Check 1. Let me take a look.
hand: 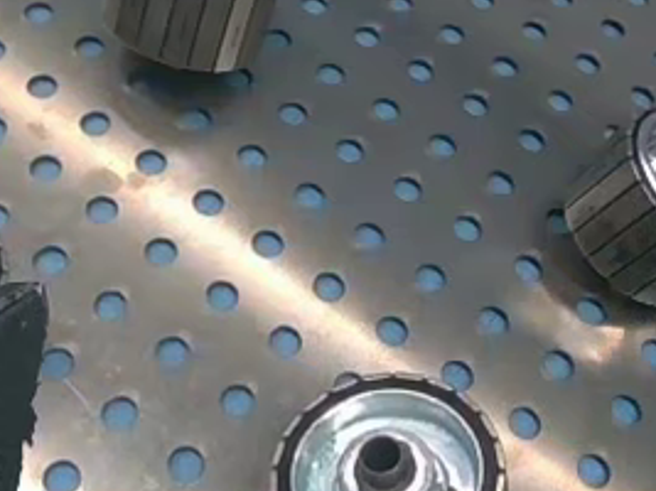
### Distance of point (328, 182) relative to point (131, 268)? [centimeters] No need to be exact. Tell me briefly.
My estimate is 5 centimetres.

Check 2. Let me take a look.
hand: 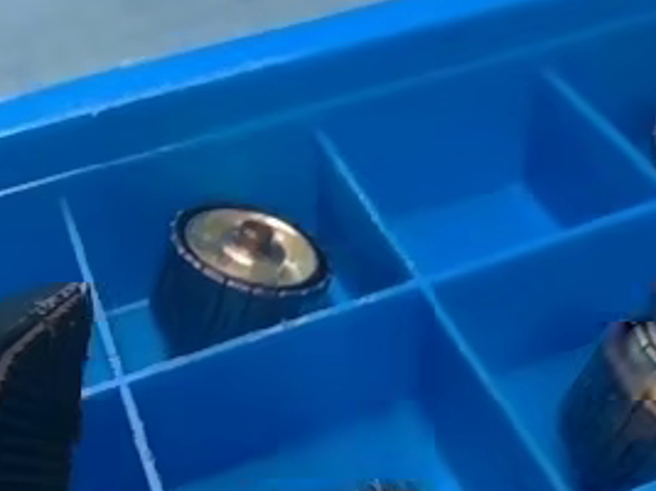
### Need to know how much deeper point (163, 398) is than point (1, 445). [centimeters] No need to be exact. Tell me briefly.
8 centimetres farther.

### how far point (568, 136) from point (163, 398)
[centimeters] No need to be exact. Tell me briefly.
That's roughly 10 centimetres.

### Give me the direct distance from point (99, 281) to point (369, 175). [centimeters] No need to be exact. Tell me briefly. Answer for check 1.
Roughly 7 centimetres in a straight line.

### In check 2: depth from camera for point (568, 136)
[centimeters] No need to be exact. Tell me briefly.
It's about 21 centimetres away.

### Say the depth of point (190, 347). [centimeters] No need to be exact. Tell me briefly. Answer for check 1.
It's 20 centimetres away.

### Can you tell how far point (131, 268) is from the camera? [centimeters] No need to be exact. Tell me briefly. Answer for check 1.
Roughly 20 centimetres from the viewpoint.

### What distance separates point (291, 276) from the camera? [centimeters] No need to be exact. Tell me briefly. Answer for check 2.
I'd estimate 18 centimetres.

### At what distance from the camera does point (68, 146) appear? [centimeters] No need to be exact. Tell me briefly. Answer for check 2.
I'd estimate 17 centimetres.

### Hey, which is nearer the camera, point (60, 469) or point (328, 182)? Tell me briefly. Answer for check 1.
That's point (60, 469).

